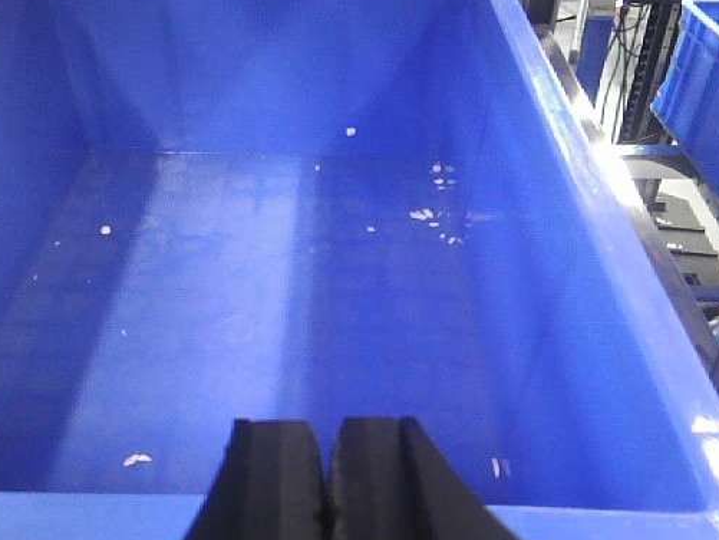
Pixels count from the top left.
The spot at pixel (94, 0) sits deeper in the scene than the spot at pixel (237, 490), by 447 mm.
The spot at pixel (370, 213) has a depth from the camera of 562 mm.
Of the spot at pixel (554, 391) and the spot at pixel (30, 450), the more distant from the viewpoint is the spot at pixel (30, 450).
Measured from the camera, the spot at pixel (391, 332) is 462 mm away.
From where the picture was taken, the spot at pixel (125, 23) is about 550 mm away.
